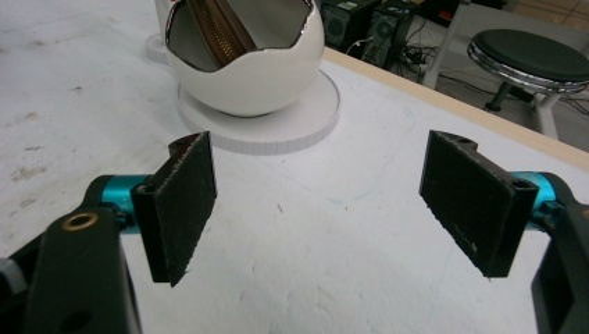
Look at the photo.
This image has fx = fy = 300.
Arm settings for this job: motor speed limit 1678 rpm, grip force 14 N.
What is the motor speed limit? 1678 rpm
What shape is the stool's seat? Round
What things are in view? White bowl, brown zipped item, round white base, table, stool, gripper, computer equipment
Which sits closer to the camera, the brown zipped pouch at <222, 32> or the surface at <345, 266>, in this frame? the surface at <345, 266>
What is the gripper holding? Nothing, it's open and empty
